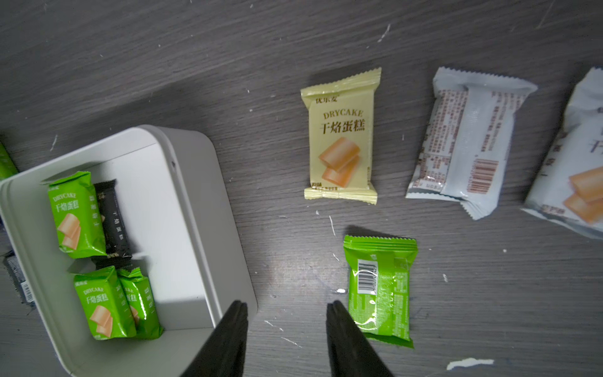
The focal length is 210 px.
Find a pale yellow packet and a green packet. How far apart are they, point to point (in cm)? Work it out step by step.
Pale yellow packet: at (338, 102), depth ≈ 15.0 cm
Green packet: at (380, 258), depth ≈ 16.5 cm
Offset across the image ≈ 11.3 cm
Depth offset = 16.5 - 15.0 = 1.5 cm
Total distance = sqrt(offset across the image^2 + depth offset^2) = sqrt(11.3^2 + 1.5^2) = 11.4 cm
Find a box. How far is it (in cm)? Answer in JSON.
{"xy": [181, 248], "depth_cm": 21.7}
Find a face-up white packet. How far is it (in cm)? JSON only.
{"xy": [459, 172], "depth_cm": 13.9}
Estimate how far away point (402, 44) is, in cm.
14.7
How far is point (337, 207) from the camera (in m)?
0.177
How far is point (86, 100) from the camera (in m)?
0.219
